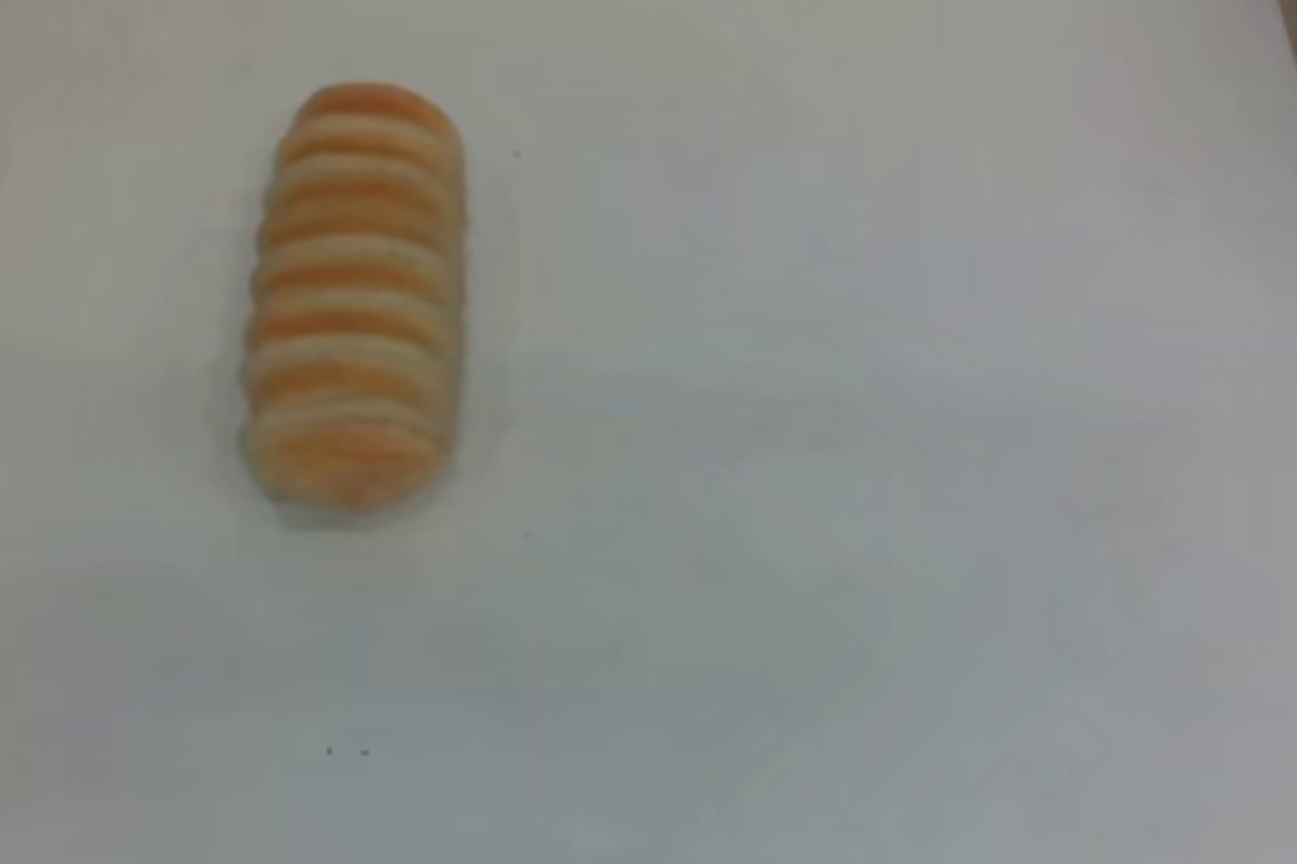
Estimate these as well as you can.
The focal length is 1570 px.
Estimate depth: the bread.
about 0.459 m

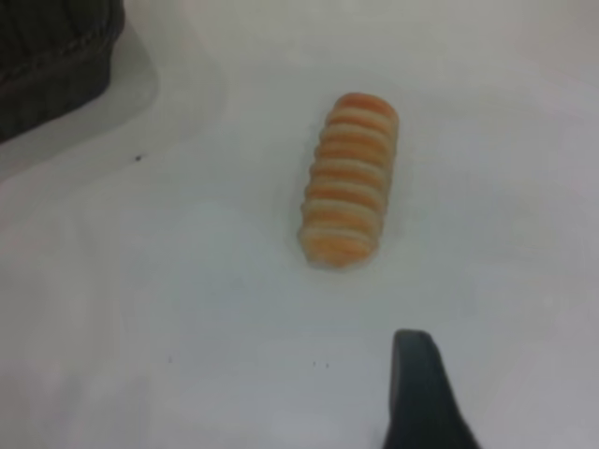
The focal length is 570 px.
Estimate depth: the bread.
about 0.424 m

